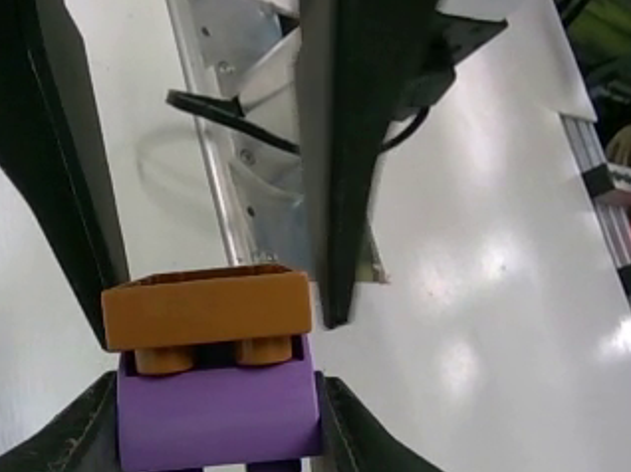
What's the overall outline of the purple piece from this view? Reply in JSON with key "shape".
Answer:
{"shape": "rectangular"}
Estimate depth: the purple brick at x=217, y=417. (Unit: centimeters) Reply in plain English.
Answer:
Roughly 11.9 centimetres from the viewpoint.
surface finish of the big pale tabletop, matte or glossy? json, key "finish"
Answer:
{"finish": "glossy"}
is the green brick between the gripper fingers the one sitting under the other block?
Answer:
The lower brick held between the fingers is purple, not green.
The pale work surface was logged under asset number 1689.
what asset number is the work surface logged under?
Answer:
The work surface is logged under asset number 1689.
